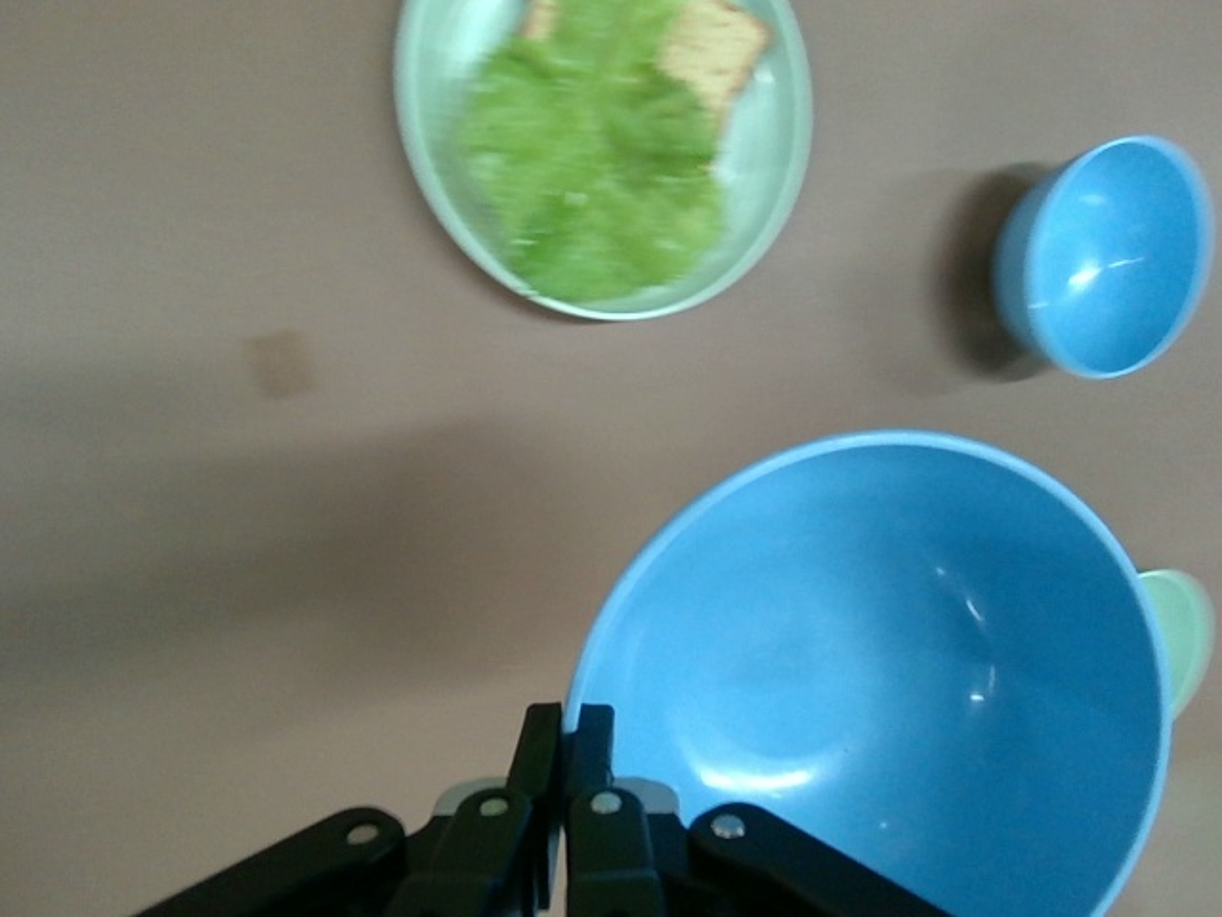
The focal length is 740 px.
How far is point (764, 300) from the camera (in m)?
0.419
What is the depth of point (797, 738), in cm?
18.6
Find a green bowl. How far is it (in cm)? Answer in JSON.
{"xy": [443, 39], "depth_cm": 32.6}
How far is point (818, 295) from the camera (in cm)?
42.8
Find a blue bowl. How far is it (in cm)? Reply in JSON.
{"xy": [884, 640], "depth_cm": 18.5}
